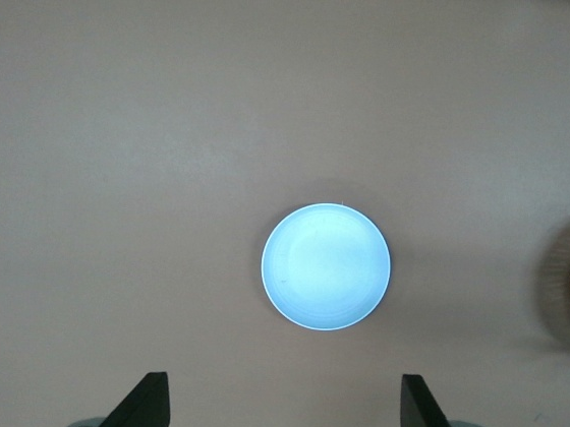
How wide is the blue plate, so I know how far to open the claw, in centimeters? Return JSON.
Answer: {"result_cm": 20.2}
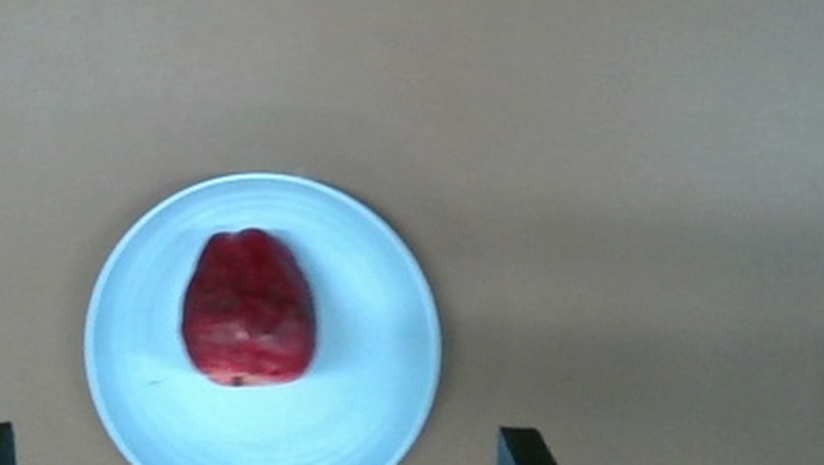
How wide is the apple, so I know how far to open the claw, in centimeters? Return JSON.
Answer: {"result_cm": 6.6}
